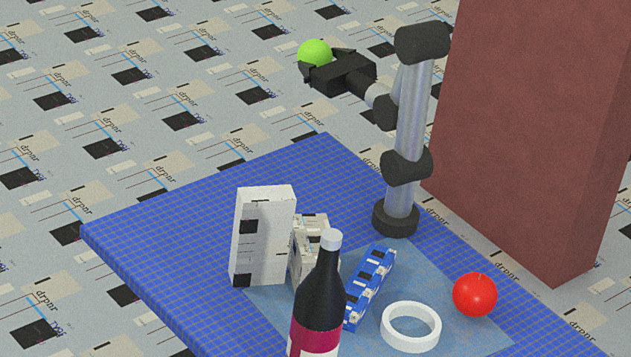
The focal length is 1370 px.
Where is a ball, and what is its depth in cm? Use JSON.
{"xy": [315, 52], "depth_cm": 250.5}
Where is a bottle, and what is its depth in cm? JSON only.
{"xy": [319, 304], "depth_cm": 194.2}
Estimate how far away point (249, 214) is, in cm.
215.2
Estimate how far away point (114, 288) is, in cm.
345.8
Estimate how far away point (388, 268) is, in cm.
229.3
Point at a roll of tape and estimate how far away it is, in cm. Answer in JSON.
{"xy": [409, 341], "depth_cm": 215.8}
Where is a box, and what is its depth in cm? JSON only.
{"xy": [366, 283], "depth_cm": 223.5}
